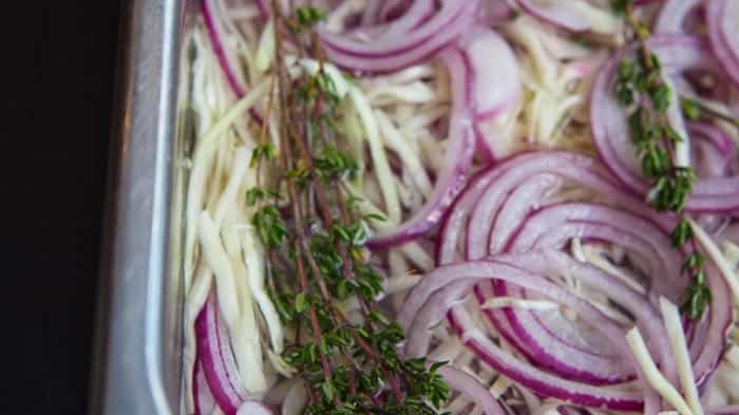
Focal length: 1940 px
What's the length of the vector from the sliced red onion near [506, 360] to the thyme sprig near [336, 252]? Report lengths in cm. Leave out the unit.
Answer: 4.8
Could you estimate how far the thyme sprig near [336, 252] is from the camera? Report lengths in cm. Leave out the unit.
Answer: 46.1
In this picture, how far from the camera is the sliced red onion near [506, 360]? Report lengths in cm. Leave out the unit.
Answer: 45.8
